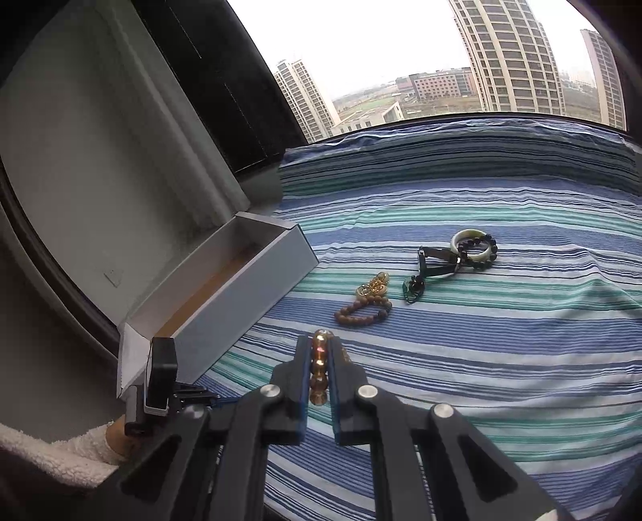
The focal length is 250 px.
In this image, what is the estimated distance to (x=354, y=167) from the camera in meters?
0.673

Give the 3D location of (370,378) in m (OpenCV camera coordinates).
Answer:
(0.069, 0.129, 0.289)

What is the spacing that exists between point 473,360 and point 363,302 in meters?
0.190

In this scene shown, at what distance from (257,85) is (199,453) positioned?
1.043 m

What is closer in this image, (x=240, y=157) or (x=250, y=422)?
(x=250, y=422)

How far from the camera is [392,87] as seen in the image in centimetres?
59.1

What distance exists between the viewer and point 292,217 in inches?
28.89

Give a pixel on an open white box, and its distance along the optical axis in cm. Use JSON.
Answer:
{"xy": [225, 289], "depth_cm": 39.7}

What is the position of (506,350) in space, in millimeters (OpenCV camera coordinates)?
(231, 90, 224)

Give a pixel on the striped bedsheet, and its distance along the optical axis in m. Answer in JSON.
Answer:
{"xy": [482, 361], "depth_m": 0.234}

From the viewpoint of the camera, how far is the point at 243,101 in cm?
78.8

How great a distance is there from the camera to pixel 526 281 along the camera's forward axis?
0.265 m

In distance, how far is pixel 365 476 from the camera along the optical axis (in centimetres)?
19.9

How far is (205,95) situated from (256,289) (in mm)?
1006

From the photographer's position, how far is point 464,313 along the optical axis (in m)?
0.290

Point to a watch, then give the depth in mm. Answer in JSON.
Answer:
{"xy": [437, 263], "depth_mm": 373}

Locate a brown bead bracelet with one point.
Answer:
(363, 311)

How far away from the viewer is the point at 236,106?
819 mm

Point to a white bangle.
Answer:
[474, 249]

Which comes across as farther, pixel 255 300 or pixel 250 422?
pixel 255 300

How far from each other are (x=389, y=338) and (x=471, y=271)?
16.7 centimetres

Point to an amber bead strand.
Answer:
(319, 367)
